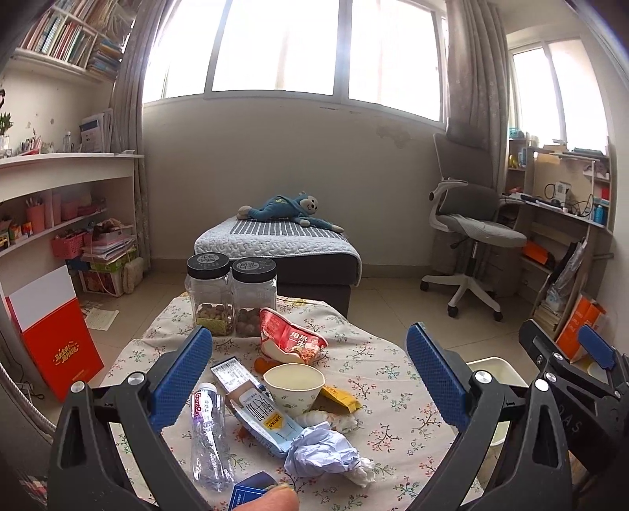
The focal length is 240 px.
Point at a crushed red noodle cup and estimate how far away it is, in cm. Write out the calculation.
Pixel: (287, 341)
Edges: (260, 327), (317, 358)
Span in the image = √((317 − 260)² + (358 − 327)²) = 65 px
Physical span ≈ 11.8 cm
Depth = focal length × physical span / span in the image = 240 × 11.8 / 65 = 43.6 cm
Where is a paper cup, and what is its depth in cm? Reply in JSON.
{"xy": [295, 385], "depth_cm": 31.3}
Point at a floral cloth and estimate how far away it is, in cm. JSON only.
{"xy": [403, 433], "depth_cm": 28.6}
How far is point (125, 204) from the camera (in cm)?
107.8
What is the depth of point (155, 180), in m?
1.17
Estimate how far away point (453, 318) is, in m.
1.08
